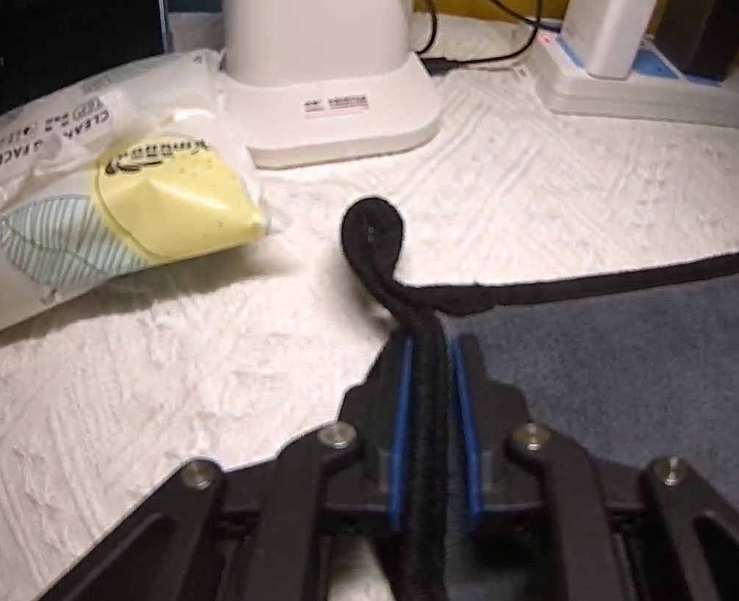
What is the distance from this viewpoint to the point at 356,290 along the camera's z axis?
0.481ft

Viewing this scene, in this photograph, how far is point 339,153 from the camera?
17.7cm

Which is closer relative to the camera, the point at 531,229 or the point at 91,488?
the point at 91,488

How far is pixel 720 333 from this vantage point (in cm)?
12.8

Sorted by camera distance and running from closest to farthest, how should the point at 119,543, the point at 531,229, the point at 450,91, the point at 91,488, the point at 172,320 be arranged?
1. the point at 119,543
2. the point at 91,488
3. the point at 172,320
4. the point at 531,229
5. the point at 450,91

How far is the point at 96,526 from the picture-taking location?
10.2cm

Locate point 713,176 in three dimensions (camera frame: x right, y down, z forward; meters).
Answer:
(0.184, -0.061, 0.185)

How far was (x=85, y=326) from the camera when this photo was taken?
0.440 ft

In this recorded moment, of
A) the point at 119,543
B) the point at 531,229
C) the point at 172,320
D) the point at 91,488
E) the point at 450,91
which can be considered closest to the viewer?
the point at 119,543

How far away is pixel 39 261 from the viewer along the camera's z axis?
0.354 ft

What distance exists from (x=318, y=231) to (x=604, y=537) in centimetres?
13.1

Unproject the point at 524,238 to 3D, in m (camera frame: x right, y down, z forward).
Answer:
(0.057, -0.022, 0.160)

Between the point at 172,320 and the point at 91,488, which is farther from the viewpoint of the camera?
the point at 172,320

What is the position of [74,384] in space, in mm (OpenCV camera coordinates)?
(-97, 30, 123)

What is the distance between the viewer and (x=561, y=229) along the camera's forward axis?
0.163 metres

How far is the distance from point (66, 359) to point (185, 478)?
90mm

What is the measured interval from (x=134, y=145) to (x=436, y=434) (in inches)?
4.85

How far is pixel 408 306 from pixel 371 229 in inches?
1.13

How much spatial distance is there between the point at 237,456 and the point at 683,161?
0.800ft

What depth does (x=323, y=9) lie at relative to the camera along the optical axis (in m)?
0.163

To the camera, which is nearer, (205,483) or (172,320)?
(205,483)

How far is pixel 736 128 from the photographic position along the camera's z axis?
8.41 inches

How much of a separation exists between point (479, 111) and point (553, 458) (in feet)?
0.579
